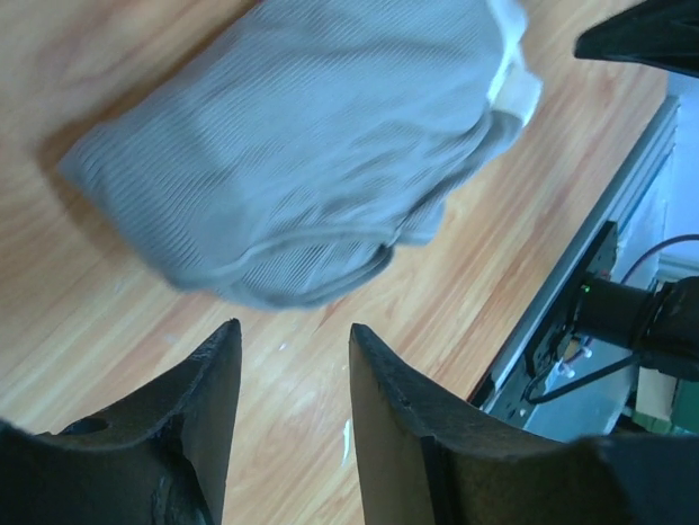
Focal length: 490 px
Moving straight along its axis, the tool tip reaches the level of the cloth at (281, 166) after 2.8 inches.
The lateral shift required before the jaws line up with the cloth at (281, 166) is 0.2 inches left.
